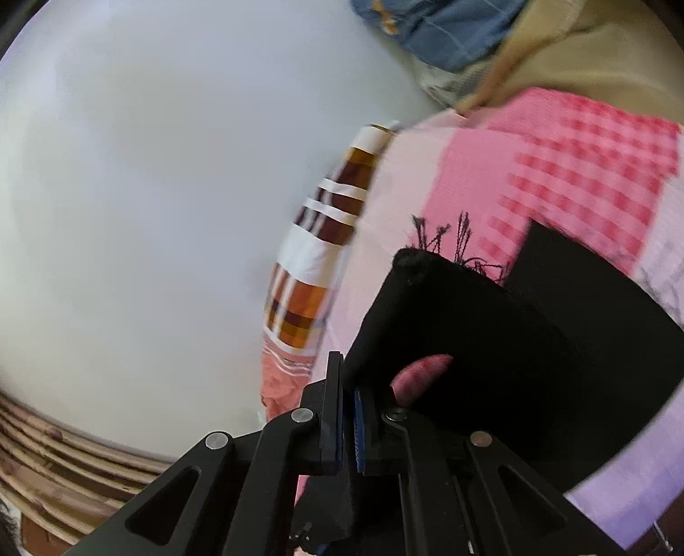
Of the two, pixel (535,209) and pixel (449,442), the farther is pixel (535,209).
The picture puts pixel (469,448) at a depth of 6 cm.
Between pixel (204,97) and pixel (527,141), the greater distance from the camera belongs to pixel (204,97).
